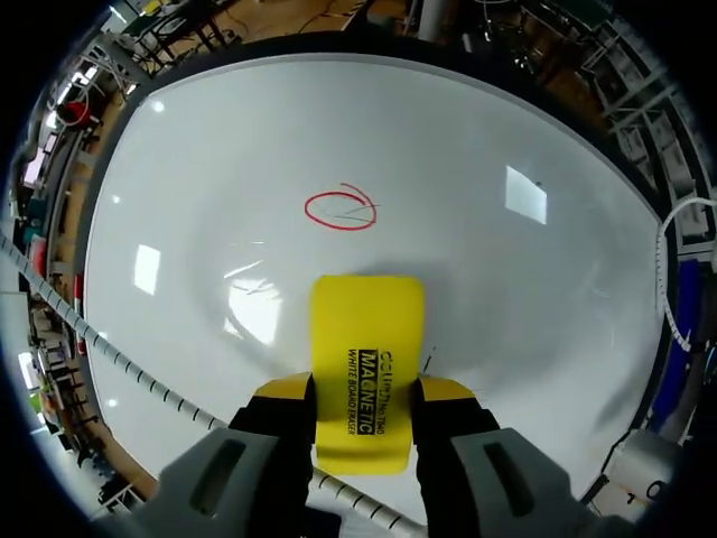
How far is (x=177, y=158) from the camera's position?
149 mm

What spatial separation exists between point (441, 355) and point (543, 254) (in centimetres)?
10.5

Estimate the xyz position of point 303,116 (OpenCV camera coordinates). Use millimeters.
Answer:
(-46, -119, 145)

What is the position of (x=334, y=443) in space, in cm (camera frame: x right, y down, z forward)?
(-1.4, 7.8, 8.8)

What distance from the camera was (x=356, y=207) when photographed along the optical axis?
141 millimetres

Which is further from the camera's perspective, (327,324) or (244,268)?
(244,268)

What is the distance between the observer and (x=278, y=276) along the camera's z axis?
142mm

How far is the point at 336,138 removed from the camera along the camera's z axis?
0.143 metres

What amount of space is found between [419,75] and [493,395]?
25.8cm

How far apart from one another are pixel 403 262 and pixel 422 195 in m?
0.045

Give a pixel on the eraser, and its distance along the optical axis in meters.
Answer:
[368,370], 0.091 meters

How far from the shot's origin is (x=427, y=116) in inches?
5.56

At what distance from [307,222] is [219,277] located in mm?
75

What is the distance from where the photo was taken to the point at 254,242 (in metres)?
0.143

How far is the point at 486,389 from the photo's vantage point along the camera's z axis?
0.136 meters

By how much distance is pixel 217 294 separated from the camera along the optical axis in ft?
0.470
